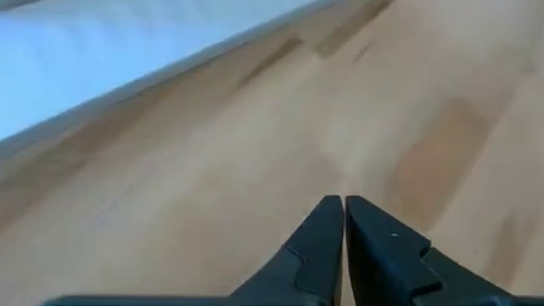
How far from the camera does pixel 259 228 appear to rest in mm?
158

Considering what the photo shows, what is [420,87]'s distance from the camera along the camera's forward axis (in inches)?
8.31

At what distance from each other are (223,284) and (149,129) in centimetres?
6.7

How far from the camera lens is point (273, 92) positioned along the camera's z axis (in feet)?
0.609

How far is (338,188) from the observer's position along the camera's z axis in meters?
0.173

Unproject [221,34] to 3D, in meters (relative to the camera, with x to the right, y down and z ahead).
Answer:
(-0.024, -0.056, 0.192)

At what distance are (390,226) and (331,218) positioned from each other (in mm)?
13

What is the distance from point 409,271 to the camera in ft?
0.208

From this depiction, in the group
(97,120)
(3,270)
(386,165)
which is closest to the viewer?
(3,270)

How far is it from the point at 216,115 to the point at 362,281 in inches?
4.28

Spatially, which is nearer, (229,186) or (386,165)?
(229,186)

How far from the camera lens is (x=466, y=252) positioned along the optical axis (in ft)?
0.579

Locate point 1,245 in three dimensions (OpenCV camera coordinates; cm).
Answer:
(-8.6, 3.0, 13.5)

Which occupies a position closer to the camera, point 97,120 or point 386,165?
point 97,120

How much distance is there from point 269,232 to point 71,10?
4.96 inches

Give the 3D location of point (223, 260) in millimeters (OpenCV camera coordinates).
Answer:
(-17, 39, 150)

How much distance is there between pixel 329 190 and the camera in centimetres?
17.2

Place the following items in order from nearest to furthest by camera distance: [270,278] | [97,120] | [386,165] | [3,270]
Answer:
[270,278], [3,270], [97,120], [386,165]

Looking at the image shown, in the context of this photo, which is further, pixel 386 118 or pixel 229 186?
pixel 386 118

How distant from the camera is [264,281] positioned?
0.061 meters

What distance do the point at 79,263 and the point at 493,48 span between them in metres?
0.250

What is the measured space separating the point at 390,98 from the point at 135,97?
122 mm

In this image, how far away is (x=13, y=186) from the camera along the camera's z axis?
0.469 feet
